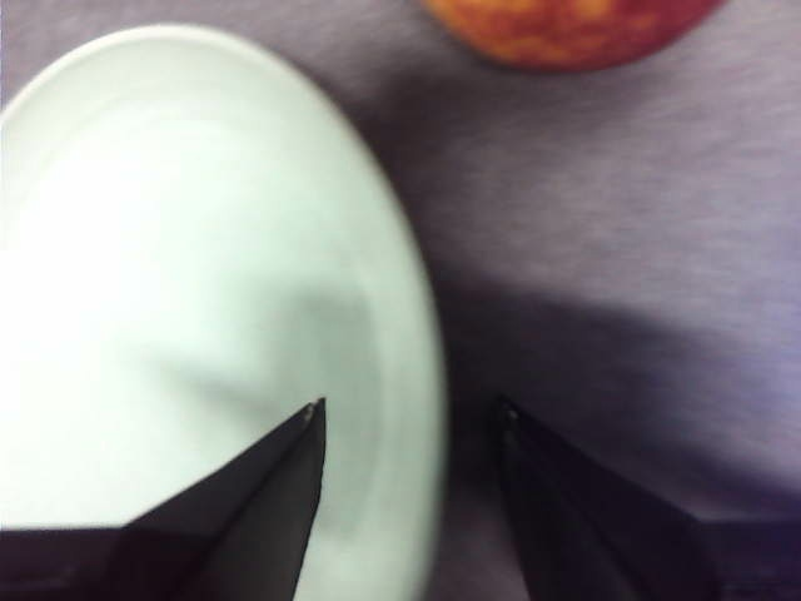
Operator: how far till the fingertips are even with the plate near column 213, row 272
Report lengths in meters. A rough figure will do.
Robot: 0.04 m
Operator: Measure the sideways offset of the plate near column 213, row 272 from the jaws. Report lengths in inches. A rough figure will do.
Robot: left by 2 in
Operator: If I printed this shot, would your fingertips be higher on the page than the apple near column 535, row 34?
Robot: no
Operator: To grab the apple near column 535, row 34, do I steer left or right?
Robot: right
